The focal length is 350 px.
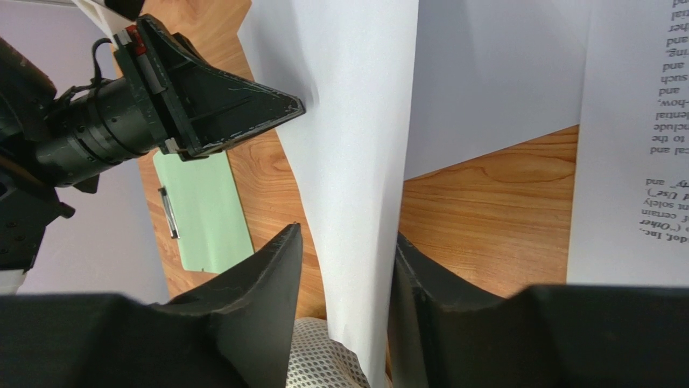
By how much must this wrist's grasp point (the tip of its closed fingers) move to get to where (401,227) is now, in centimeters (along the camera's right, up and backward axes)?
(4.4, -0.7, -9.2)

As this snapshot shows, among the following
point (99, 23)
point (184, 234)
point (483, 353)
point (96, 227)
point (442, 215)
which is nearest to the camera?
point (483, 353)

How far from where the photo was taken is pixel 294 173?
0.322m

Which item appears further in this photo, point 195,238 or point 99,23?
point 195,238

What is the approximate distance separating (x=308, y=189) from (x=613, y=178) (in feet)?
0.714

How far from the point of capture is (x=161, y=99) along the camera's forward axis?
249mm

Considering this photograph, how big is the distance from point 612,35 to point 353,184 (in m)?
0.170

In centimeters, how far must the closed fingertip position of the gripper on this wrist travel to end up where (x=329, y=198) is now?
14.1

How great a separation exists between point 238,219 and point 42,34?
0.603 m

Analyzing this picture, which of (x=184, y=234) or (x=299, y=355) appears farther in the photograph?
(x=184, y=234)

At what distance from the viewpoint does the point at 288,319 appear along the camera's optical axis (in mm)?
111

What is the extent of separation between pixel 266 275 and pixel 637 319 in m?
0.075

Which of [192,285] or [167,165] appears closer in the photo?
[167,165]

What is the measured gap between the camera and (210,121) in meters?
0.261

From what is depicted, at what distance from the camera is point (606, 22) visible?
0.137 meters

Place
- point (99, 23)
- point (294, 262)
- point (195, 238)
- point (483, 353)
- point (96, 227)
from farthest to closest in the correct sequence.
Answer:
point (96, 227)
point (195, 238)
point (99, 23)
point (294, 262)
point (483, 353)

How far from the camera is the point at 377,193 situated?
0.243 meters

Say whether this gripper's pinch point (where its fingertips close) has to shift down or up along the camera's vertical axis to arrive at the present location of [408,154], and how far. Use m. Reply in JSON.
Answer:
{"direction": "up", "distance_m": 0.042}

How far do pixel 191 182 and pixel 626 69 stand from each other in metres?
0.520

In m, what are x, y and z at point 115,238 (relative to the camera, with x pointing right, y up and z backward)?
(-0.504, -0.104, -0.773)

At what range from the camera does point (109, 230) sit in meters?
0.764

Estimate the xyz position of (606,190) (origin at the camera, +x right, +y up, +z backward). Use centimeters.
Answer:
(11.6, 0.1, -15.0)

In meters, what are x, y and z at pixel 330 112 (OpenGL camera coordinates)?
(-0.007, 0.061, -0.266)

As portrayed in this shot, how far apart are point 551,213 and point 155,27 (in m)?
0.272

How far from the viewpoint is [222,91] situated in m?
0.260

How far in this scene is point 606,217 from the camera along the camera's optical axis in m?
0.152

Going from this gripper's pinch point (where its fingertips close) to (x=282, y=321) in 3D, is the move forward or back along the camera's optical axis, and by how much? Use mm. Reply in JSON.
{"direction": "back", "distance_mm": 48}
